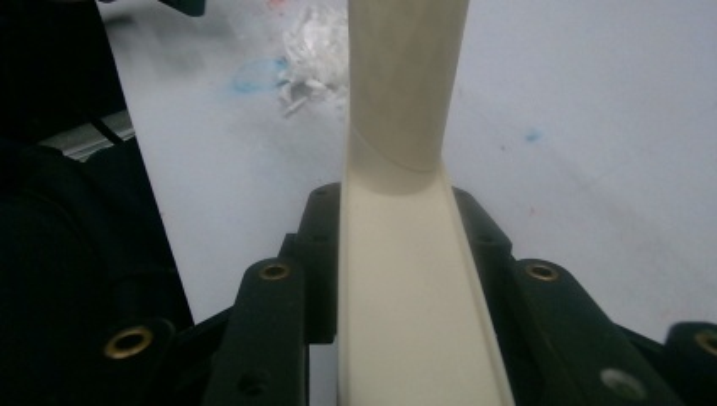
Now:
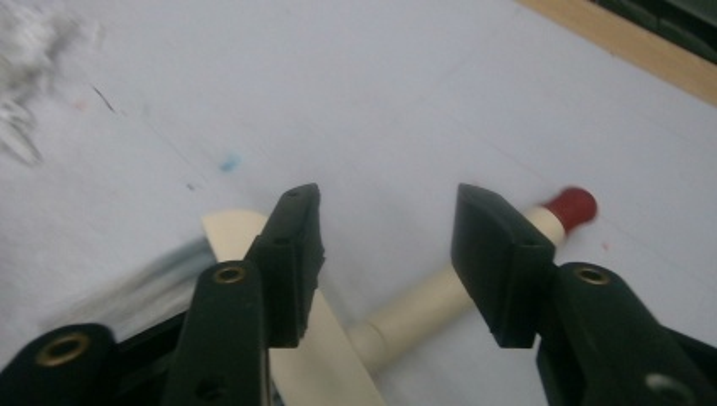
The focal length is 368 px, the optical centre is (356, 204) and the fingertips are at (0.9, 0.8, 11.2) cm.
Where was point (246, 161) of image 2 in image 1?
[548, 136]
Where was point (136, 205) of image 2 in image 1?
[461, 154]
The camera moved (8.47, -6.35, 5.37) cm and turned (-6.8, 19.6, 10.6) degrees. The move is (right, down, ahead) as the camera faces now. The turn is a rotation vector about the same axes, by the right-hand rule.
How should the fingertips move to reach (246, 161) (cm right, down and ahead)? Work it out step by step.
Same point in image 1: (548, 136)
Lens distortion: small
Without the rotation = (548, 136) rotated by (6.8, -19.6, -10.6) degrees = (394, 78)
Disparity in x = 394 - 246 = 148 px
Pixels from centre = 394 - 356 = 38 px
Depth = (focal length × move right - pixels from centre × move ahead) / disparity = (368 × 8.47 - 38 × 5.37) / 148 = (3116.96 - 204.06) / 148 = 2912.9 / 148 = 19.7 cm
Right of the camera = (x - centre x) × depth / focal length = (246 - 356) × 19.7 / 368 = -5.9 cm
Down from the camera = (y - centre y) × depth / focal length = (161 - 204) × 19.7 / 368 = -2.3 cm
From the fingertips = (right, down, depth) - fingertips = (-5.9, -2.3, 19.7) - (0.9, 0.8, 11.2) = (-6.8, -3.1, 8.5) cm
Between the fingers? no
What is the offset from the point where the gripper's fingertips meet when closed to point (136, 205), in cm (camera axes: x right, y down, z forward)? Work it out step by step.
Same point in image 1: (461, 154)
Lens distortion: small
Without the rotation = (461, 154) rotated by (6.8, -19.6, -10.6) degrees = (319, 104)
Disparity in x = 319 - 136 = 183 px
Pixels from centre = 319 - 356 = -37 px
Depth = (focal length × move right - pixels from centre × move ahead) / disparity = (368 × 8.47 - (-37) × 5.37) / 183 = (3116.96 - (-198.69)) / 183 = 3315.65 / 183 = 18.1 cm
Right of the camera ≈ -11.0 cm
Down from the camera ≈ 0.1 cm
From the fingertips = (right, down, depth) - fingertips = (-11.0, 0.1, 18.1) - (0.9, 0.8, 11.2) = (-11.9, -0.7, 6.9) cm
Between the fingers? no
